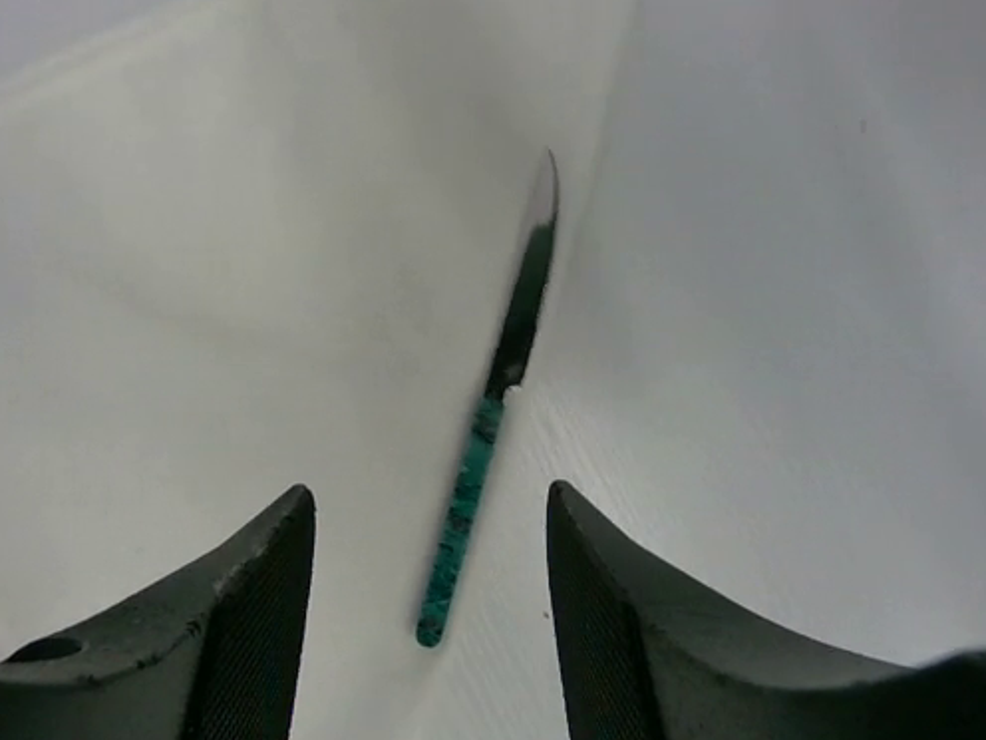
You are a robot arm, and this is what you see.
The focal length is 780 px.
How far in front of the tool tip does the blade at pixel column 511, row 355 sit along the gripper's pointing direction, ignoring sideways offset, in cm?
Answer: 15.7 centimetres
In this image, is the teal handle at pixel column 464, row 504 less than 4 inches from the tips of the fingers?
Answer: no
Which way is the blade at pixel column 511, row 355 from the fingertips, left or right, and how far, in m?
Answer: right by 0.038 metres
